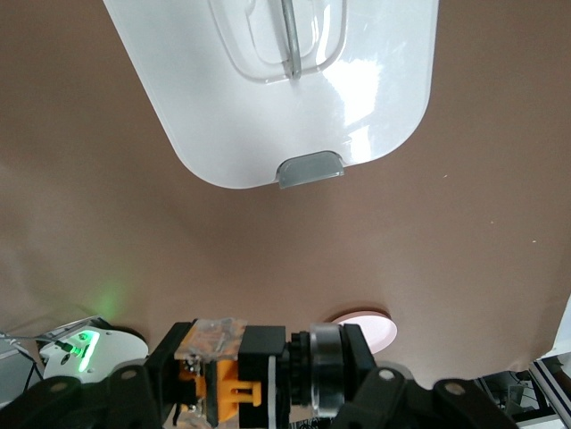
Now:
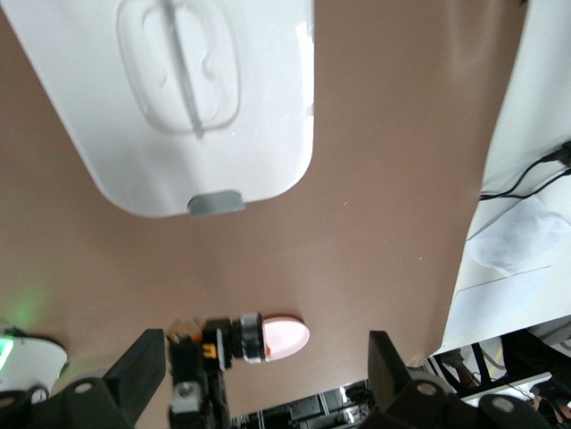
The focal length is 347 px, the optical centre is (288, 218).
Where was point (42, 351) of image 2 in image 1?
[125, 343]
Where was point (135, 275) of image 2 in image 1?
[211, 265]
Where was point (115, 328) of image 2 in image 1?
hidden
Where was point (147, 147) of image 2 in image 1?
[232, 98]
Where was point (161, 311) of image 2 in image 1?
[238, 304]
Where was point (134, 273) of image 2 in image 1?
[210, 262]
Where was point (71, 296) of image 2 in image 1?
[150, 287]
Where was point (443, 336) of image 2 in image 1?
[555, 337]
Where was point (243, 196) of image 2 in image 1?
[342, 157]
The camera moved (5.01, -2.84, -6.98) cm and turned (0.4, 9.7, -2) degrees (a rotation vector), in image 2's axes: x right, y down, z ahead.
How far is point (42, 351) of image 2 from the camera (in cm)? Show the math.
Match in image 1: (125, 343)
Lens distortion: small
Corrected for the turn = (125, 343) rotated by (-0.4, -9.7, 2) degrees = (41, 351)
Parallax in x = 41 - 42 = -1 px, too small to triangulate
Depth by eye ≈ 71.5 cm
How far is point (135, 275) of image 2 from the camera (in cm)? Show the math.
Match in image 1: (211, 265)
Lens distortion: small
Corrected for the turn = (211, 265) rotated by (-0.4, -9.7, 2) degrees = (144, 266)
Parallax in x = 144 - 135 = 9 px, too small to triangulate
Depth by eye ≈ 66.2 cm
